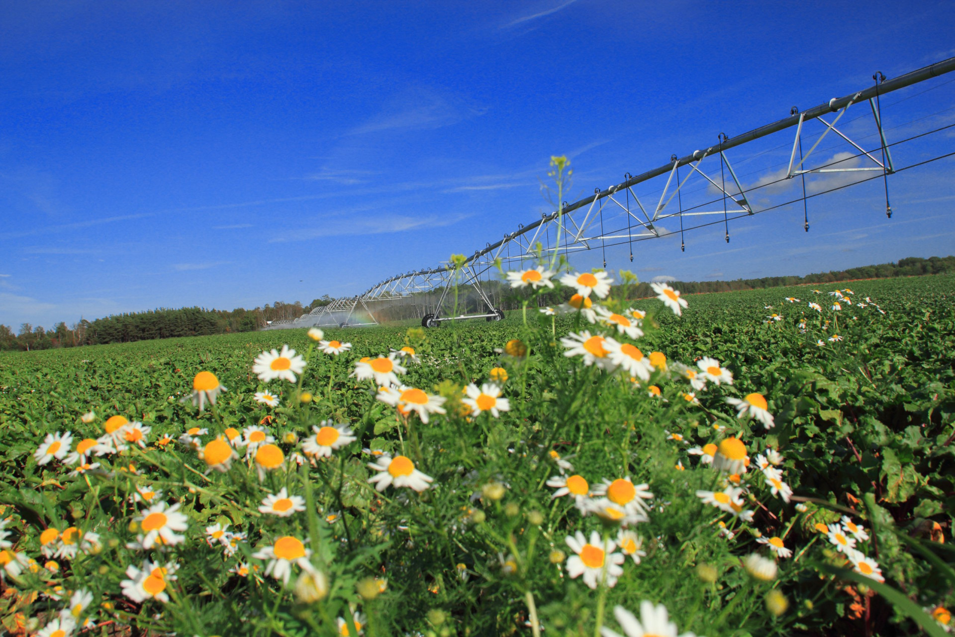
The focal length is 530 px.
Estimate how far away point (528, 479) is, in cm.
31.5
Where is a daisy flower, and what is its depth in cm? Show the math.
Location: (412, 401)
Edge pixels: (378, 392), (443, 409)
Apparent size = √((443 - 378)² + (409 - 392)²) = 67 px
Actual size ≈ 3.8 cm
Distance = focal length · actual size / apparent size = 530 · 3.8 / 67 = 30.1 cm
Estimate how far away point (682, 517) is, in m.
0.311
